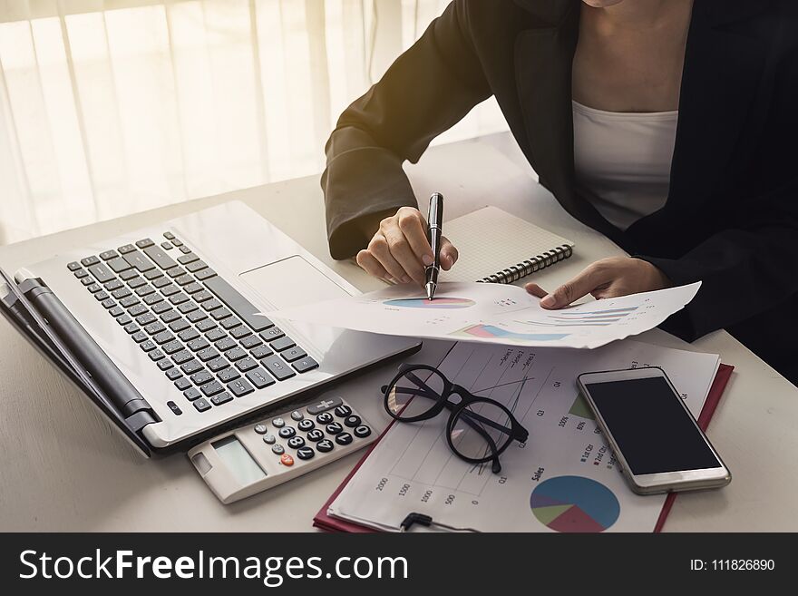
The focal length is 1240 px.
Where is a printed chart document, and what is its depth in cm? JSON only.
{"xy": [494, 315], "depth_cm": 92.4}
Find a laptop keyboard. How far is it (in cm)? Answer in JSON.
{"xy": [190, 321], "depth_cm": 96.2}
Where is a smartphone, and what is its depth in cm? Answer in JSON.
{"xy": [653, 432], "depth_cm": 84.7}
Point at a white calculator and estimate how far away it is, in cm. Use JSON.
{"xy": [279, 447], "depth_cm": 84.8}
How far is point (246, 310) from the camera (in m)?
0.975
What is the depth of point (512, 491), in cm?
81.4
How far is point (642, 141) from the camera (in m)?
1.177
